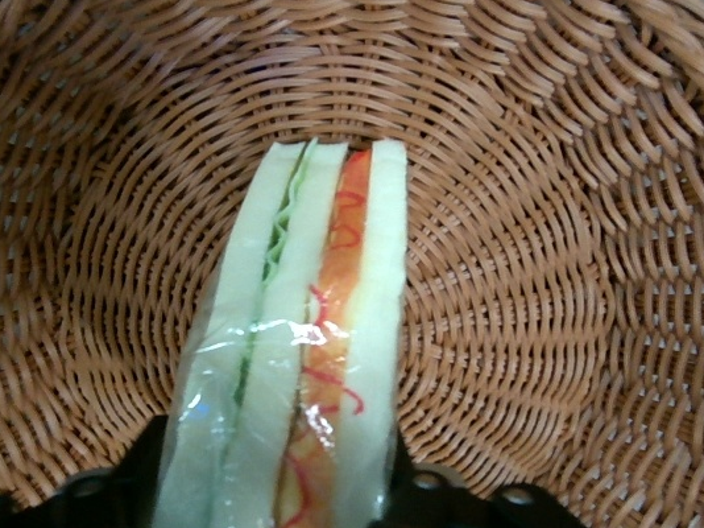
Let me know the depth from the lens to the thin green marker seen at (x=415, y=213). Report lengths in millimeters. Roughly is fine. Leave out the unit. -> can't see any thin green marker
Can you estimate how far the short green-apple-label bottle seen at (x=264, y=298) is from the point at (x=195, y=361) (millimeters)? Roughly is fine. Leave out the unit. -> not in frame
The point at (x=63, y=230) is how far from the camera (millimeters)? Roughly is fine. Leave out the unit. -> 194
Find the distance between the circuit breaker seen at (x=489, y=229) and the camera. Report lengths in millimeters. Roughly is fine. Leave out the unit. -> no circuit breaker visible
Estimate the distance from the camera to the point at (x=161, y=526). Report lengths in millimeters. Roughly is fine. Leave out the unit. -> 106
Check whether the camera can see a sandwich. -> yes
